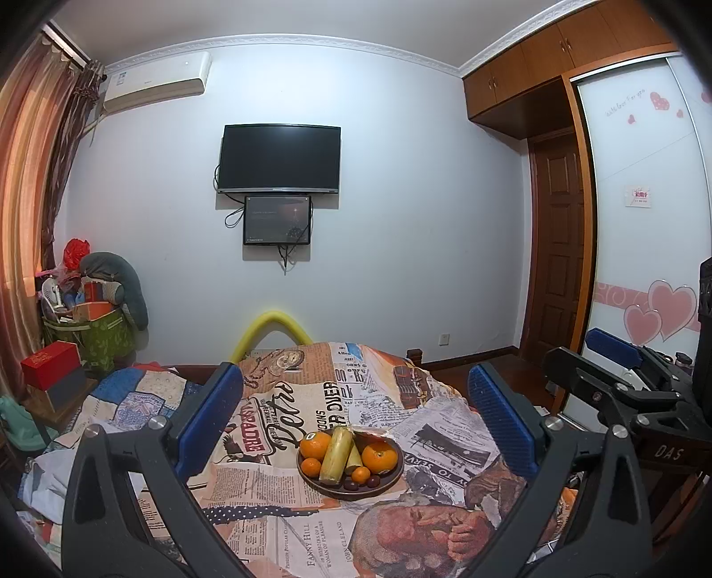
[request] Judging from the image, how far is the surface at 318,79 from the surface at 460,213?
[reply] roughly 1.42 m
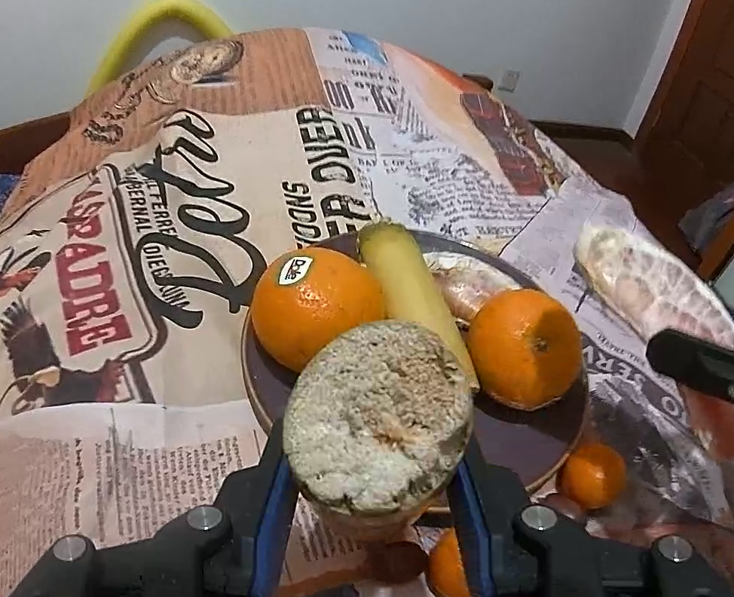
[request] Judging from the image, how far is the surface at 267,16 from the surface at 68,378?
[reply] roughly 1.34 m
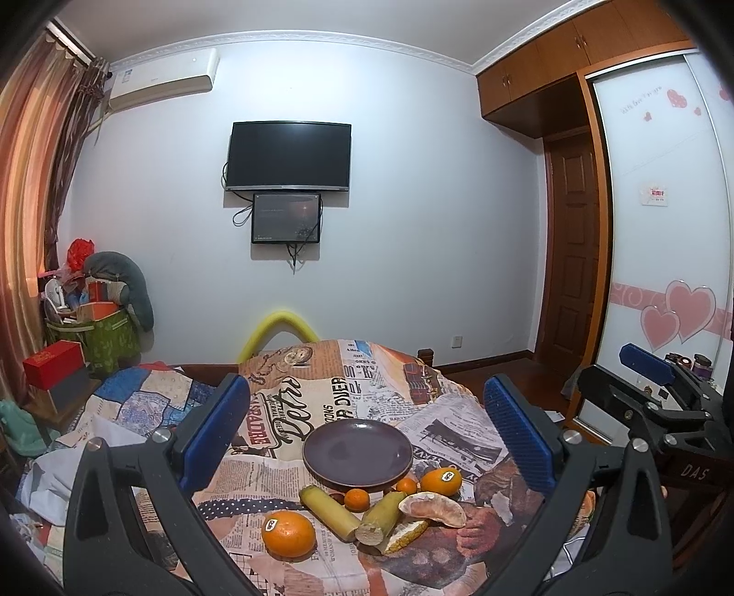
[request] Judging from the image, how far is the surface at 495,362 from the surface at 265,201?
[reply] roughly 2.14 m
